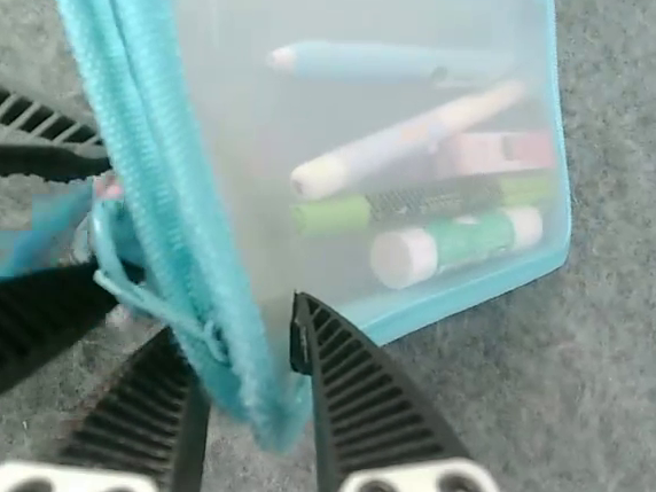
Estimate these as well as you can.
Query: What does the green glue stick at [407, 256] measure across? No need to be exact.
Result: 2 cm
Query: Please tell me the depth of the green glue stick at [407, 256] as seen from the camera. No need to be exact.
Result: 20 cm
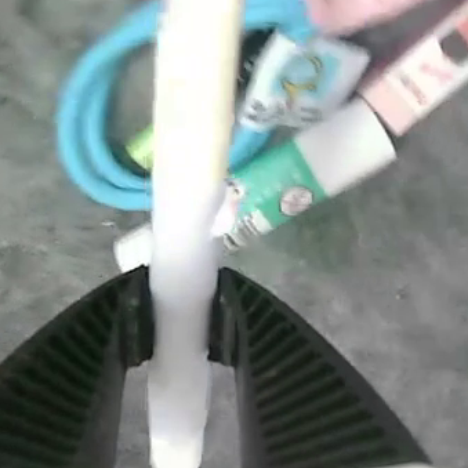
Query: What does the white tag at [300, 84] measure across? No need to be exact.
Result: 3 cm
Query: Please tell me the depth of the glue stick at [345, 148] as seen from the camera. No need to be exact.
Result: 17 cm
